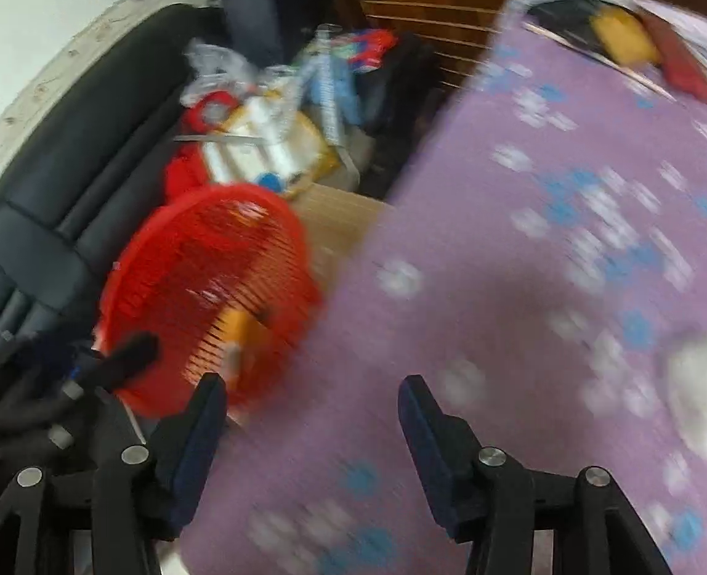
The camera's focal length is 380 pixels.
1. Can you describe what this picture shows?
A black gripper is held over a purple floral cloth, with a red plastic basket, a dark padded seat and a pile of assorted clutter beside it.
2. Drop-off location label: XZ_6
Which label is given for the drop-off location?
XZ_6
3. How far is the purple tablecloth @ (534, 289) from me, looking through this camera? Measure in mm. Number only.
221
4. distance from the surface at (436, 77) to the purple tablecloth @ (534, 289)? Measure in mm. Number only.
901
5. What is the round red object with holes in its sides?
A plastic basket
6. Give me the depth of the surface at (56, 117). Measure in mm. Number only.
749
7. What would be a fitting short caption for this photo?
Robot gripper above a flowery surface
